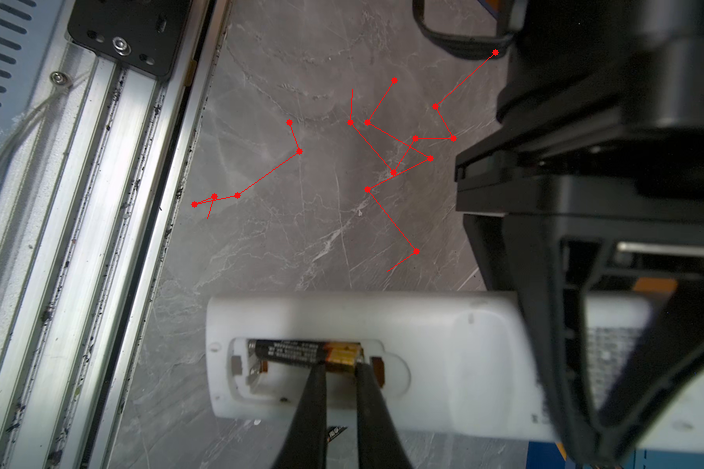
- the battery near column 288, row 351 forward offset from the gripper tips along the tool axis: 9mm
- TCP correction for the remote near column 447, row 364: right 36mm, then up 7mm
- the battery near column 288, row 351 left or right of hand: left
